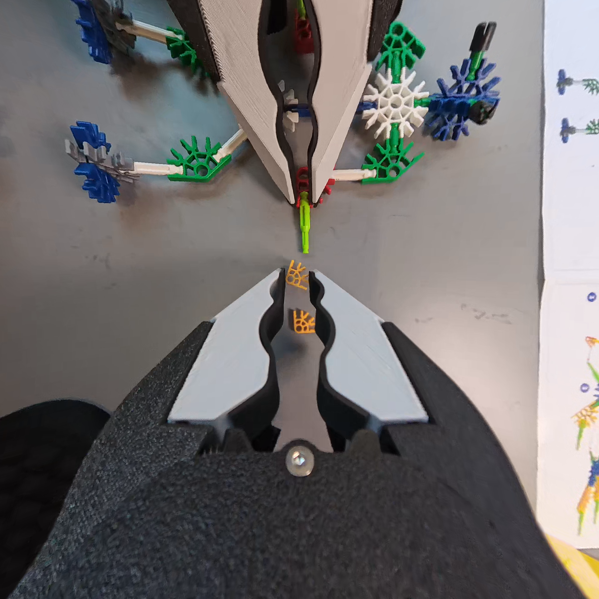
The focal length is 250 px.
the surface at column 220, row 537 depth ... 1.6 inches
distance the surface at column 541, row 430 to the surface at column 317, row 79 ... 9.8 inches
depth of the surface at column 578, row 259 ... 6.7 inches
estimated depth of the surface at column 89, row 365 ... 6.2 inches
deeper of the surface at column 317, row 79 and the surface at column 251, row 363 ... the surface at column 317, row 79
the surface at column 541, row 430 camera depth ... 6.8 inches
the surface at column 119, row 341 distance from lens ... 6.2 inches
